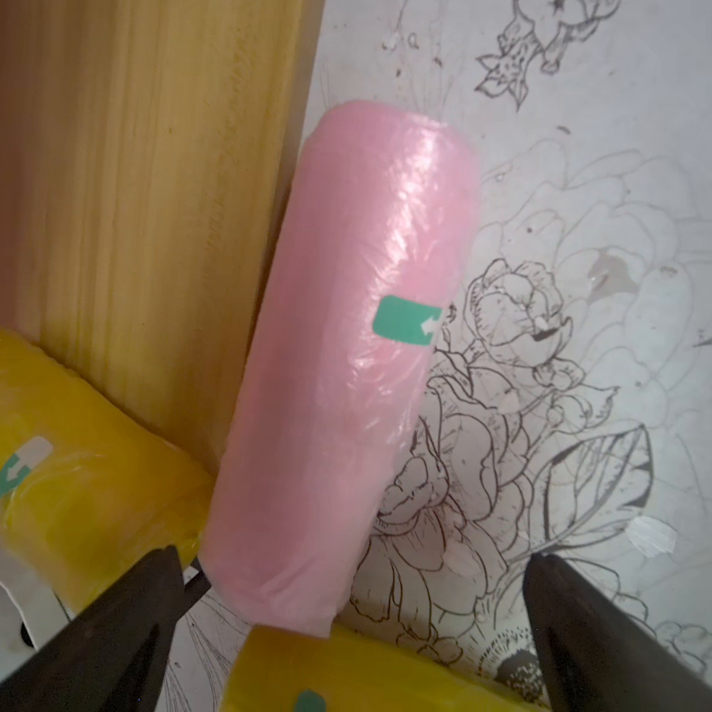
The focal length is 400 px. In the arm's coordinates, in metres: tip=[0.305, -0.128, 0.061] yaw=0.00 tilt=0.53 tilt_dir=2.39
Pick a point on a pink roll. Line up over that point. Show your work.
Pink roll: at (380, 223)
Where the gripper would land: (413, 483)
Gap right in the image ≈ 0.002 m
Gap up in the image ≈ 0.077 m
Image right, in the arm's axes = (cos(yaw), sin(yaw)) = (cos(0.00), sin(0.00)) = (1.000, 0.000)
Image up, in the arm's axes = (-sin(yaw), cos(yaw)) = (0.000, 1.000)
Move = gap right · image right + gap up · image up = 0.002 · (1.000, 0.000) + 0.077 · (0.000, 1.000) = (0.002, 0.077) m
New position = tip + move = (0.305, -0.128) + (0.002, 0.077) = (0.307, -0.051) m
Distance to move = √(0.002² + 0.077²) = 0.077 m
Lined up to begin with (within 0.02 m)? 0.077 ≥ 0.02, so no
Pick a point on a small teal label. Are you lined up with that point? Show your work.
Small teal label: at (407, 322)
Where the gripper would land: (413, 483)
Gap right in the image ≈ 0.008 m
Gap up in the image ≈ 0.055 m
Image right, in the arm's axes = (cos(yaw), sin(yaw)) = (cos(0.00), sin(0.00)) = (1.000, 0.000)
Image up, in the arm's axes = (-sin(yaw), cos(yaw)) = (0.000, 1.000)
Move = gap right · image right + gap up · image up = 0.008 · (1.000, 0.000) + 0.055 · (0.000, 1.000) = (0.008, 0.055) m
New position = tip + move = (0.305, -0.128) + (0.008, 0.055) = (0.313, -0.073) m
Distance to move = √(0.008² + 0.055²) = 0.056 m
Lined up (within 0.02 m)? 0.056 ≥ 0.02, so no
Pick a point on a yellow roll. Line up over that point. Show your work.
Yellow roll: at (91, 493)
Where the gripper would land: (413, 483)
Gap right in the image ≈ -0.095 m
Gap up in the image ≈ 0.001 m
Image right, in the arm's axes = (cos(yaw), sin(yaw)) = (cos(0.00), sin(0.00)) = (1.000, 0.000)
Image up, in the arm's axes = (-sin(yaw), cos(yaw)) = (0.000, 1.000)
Move = gap right · image right + gap up · image up = -0.095 · (1.000, 0.000) + 0.001 · (0.000, 1.000) = (-0.095, 0.001) m
New position = tip + move = (0.305, -0.128) + (-0.095, 0.001) = (0.210, -0.127) m
Distance to move = √((-0.095)² + 0.001²) = 0.095 m
Lined up to begin with (within 0.02 m)? 0.095 ≥ 0.02, so no
